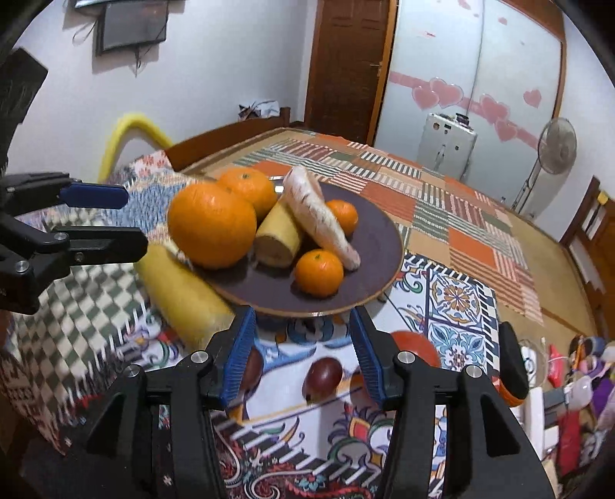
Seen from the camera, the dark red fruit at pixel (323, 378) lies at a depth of 122 millimeters.
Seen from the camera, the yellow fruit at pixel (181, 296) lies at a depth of 129 millimeters.
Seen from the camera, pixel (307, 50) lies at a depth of 1946 millimeters.
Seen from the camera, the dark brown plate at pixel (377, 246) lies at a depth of 210 millimeters.
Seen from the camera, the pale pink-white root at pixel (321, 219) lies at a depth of 170 millimeters.
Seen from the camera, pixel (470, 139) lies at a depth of 1104 millimeters.
